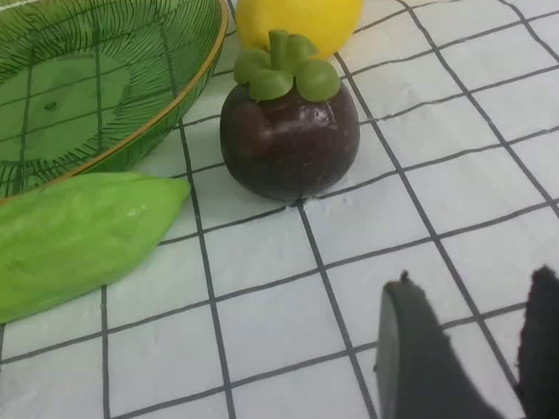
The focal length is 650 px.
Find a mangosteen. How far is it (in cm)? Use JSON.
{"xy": [288, 115], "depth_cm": 26.5}
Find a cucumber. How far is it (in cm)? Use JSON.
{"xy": [32, 252], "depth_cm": 26.5}
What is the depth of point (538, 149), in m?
0.279
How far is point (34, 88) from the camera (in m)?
0.428
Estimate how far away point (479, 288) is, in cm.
24.0
